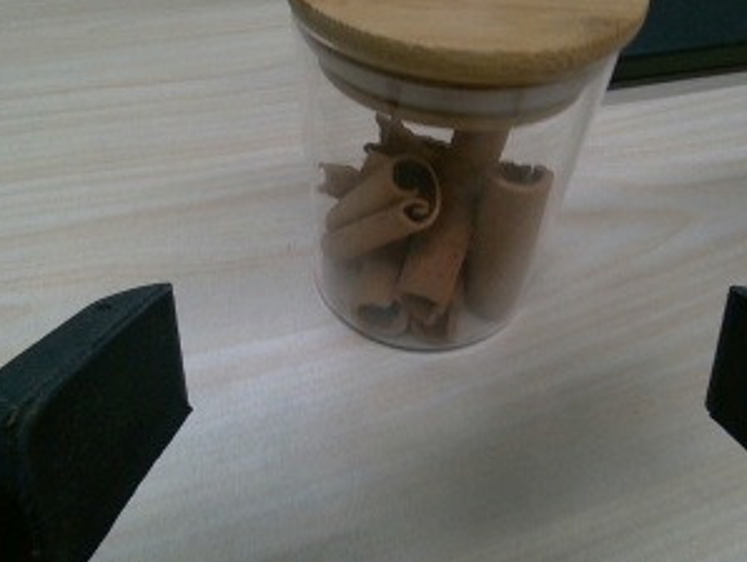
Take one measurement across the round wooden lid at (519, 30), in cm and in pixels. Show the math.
Actual size ≈ 5.5 cm
Edge pixels: (309, 30), (635, 30)
Size in the image = 635 - 309 = 326 px
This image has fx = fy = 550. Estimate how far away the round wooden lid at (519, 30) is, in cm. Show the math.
Distance = focal length × actual size / size in the image = 550 × 5.5 / 326 = 9.3 cm
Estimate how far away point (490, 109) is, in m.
0.092
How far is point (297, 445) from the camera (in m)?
0.133
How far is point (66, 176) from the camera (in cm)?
18.8
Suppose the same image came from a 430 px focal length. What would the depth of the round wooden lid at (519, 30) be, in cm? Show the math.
Distance = focal length × actual size / size in the image = 430 × 5.5 / 326 = 7.3 cm
